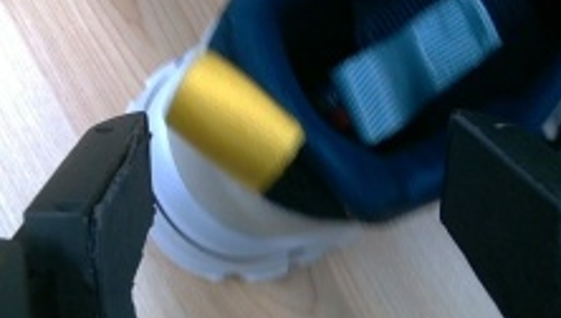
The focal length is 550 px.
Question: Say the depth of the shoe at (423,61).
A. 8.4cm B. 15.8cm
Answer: B

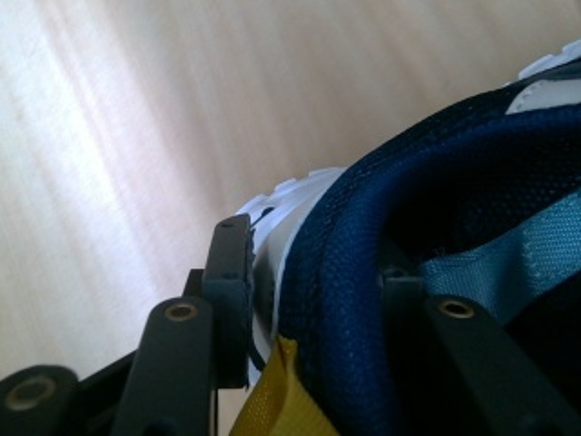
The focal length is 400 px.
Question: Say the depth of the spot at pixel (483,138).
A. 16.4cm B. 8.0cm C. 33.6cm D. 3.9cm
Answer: B

